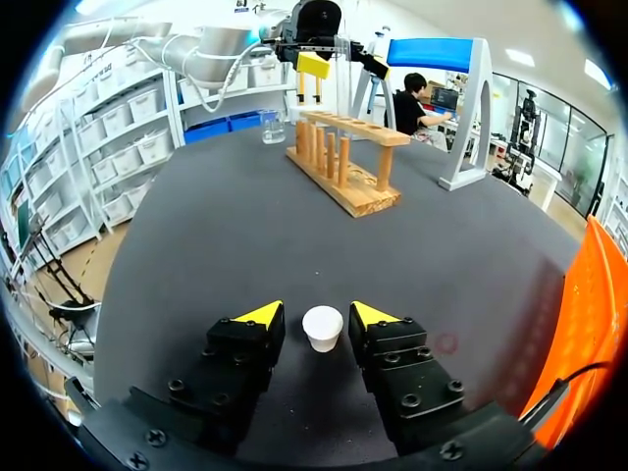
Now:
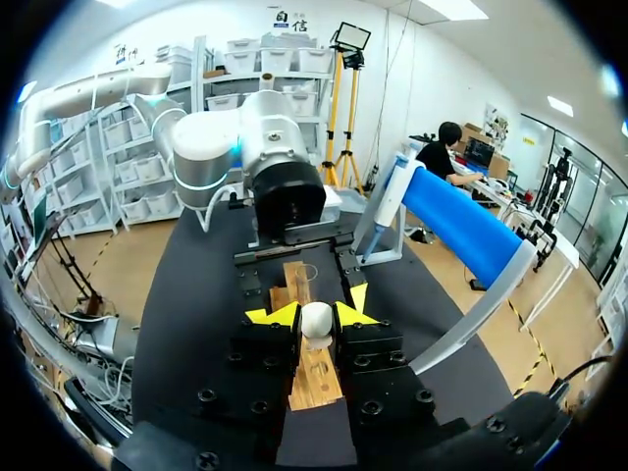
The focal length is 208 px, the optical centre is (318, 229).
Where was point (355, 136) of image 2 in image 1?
[324, 100]
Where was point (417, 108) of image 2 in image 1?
hidden
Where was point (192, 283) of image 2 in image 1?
[198, 170]
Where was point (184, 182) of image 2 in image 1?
[210, 53]
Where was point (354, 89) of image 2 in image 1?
hidden
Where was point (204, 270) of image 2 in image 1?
[210, 161]
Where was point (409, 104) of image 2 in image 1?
hidden
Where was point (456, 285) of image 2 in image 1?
hidden
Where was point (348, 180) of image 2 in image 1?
hidden
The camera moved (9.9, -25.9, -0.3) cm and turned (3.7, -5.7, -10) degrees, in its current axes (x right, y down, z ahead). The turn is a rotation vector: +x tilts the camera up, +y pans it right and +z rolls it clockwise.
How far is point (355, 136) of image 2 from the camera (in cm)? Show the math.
Same point in image 1: (324, 100)
Lens distortion: too large to triangulate
Estimated depth ≈ 235.2 cm
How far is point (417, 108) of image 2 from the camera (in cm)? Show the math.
Same point in image 1: hidden, so can't triangulate
Estimated depth ≈ 228.7 cm
